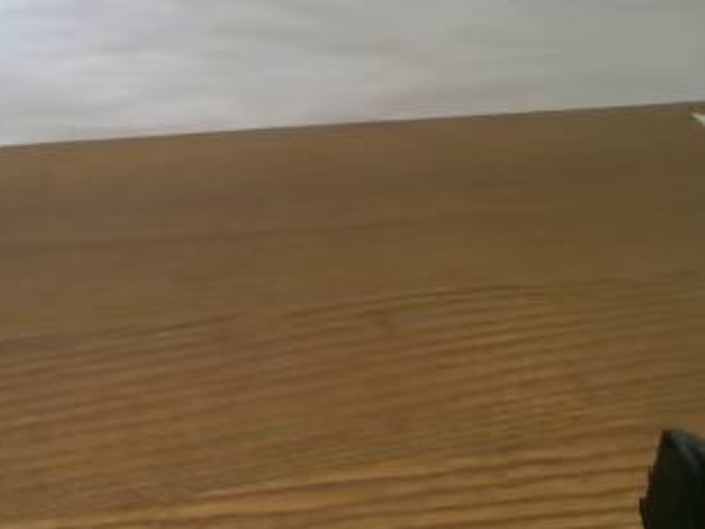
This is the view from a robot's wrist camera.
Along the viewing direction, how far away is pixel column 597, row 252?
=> 500 millimetres
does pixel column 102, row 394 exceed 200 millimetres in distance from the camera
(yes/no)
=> yes
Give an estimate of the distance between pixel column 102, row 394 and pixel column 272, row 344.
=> 91 millimetres
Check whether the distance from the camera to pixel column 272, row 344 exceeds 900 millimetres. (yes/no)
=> no
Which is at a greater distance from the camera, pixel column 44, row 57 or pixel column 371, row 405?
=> pixel column 44, row 57
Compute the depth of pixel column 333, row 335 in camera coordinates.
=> 405 millimetres
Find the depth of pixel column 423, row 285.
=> 453 millimetres
